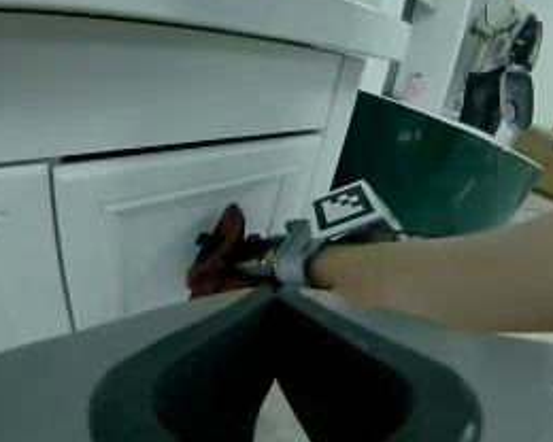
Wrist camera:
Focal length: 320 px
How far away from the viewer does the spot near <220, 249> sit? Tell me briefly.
Roughly 32.5 cm from the viewpoint.
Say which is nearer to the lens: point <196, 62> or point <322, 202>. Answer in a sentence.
Point <196, 62> is closer to the camera.
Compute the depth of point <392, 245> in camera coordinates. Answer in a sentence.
It's 24.8 cm away.
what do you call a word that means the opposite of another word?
an antonym
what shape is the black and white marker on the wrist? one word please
square
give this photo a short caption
an arm reaching by white cabinets
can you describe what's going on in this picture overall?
a person's arm reaches in from the right in front of white cabinets, with a black and white marker at the wrist and something dark red near the hand. there's a big dark green surface behind the arm, and a dark gripper shows at the bottom of the view.
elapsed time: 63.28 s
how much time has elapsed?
63.28 s
